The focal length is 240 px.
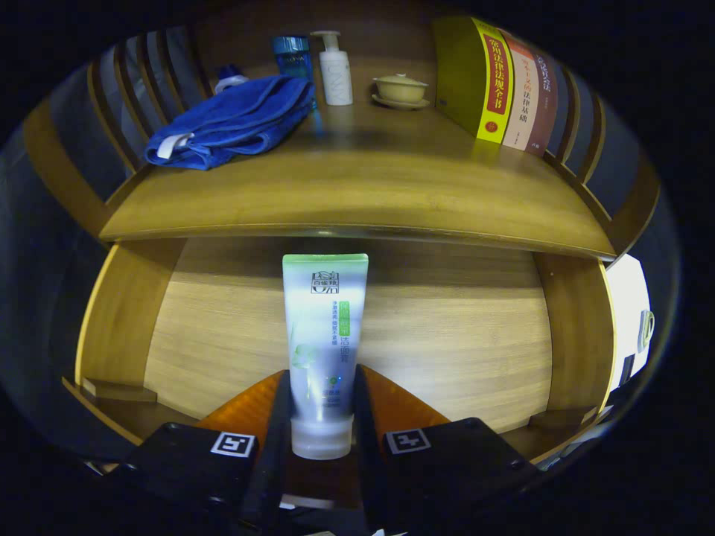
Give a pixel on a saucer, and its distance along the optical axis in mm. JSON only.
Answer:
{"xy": [401, 105], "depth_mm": 301}

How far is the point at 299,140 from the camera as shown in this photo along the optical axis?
229 millimetres

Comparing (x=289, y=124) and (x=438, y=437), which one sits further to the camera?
(x=289, y=124)

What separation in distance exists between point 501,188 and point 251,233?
0.218 meters

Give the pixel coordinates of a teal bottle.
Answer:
(292, 56)

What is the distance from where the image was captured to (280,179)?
0.181m

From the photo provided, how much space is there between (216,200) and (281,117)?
12.1 cm

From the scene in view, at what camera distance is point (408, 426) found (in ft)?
0.235

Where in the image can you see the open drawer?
(435,335)

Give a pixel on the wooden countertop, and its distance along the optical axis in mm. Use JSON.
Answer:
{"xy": [360, 193], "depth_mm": 170}

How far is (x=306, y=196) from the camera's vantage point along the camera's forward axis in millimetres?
168

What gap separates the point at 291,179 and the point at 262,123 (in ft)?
0.263

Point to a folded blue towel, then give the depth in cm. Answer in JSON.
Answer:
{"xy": [234, 123], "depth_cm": 17.0}

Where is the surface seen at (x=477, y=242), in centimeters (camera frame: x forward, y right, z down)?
(15.7, 8.5, -2.1)

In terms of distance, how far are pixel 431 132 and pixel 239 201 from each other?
0.245 m

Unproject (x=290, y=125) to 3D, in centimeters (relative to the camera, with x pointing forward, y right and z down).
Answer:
(21.4, -6.6, -17.9)

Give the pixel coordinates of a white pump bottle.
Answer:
(334, 70)

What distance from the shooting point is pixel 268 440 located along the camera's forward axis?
0.195 ft

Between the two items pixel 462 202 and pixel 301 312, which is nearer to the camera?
pixel 301 312

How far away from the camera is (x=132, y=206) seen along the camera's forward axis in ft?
0.575

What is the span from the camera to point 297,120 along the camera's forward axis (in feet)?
0.747

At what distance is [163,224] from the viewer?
15.7 centimetres

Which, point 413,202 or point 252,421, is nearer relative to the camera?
point 252,421
